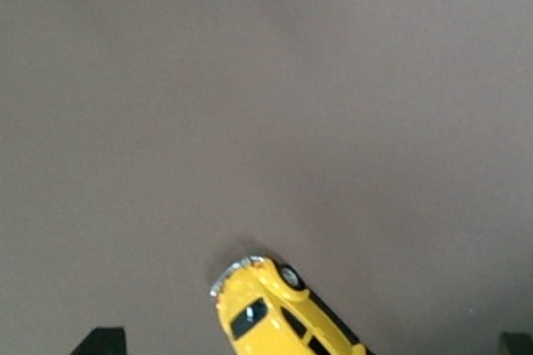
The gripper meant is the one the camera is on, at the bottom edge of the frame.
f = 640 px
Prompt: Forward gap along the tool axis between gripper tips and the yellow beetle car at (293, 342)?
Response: Close to 14.7 cm.

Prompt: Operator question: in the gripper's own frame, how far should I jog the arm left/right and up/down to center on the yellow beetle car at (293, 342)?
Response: It's 2.1 cm to the left and 7.2 cm down in the gripper's frame.

